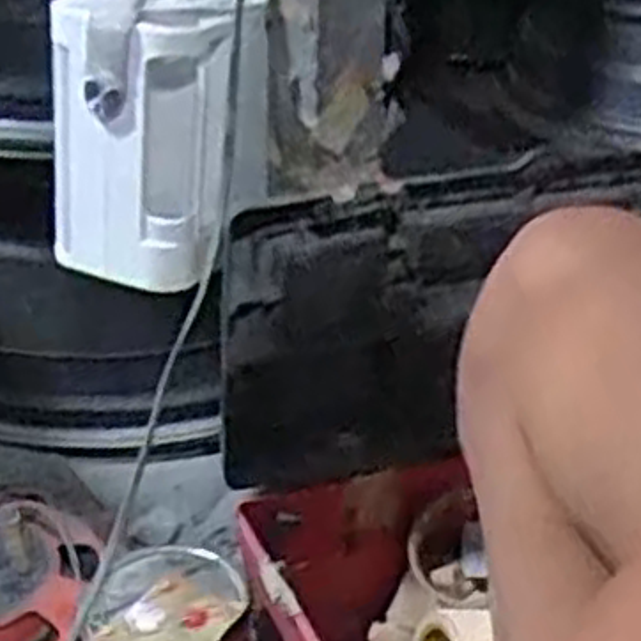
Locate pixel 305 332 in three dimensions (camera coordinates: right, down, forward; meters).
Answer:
(-0.010, 0.008, 0.769)

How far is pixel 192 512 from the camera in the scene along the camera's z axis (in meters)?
0.998

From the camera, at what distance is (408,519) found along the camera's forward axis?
2.705ft

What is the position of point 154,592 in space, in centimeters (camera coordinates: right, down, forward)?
(-10.3, 16.8, 72.7)

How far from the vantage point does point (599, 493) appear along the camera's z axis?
0.473m

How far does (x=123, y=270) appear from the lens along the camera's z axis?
28.36 inches

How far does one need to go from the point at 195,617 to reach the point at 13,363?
16.44 inches

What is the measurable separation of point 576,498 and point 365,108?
1.113ft

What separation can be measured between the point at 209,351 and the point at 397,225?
329mm

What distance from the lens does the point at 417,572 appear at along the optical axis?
82.3cm

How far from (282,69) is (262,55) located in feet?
0.055

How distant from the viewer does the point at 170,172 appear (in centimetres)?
70.0

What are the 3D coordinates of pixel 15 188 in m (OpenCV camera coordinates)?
(-0.241, -0.102, 0.959)

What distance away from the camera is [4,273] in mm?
1021

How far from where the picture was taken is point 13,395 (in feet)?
3.470

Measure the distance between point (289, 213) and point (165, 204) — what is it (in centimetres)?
7.3

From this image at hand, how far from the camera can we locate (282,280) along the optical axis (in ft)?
2.436

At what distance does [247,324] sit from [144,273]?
0.071 m
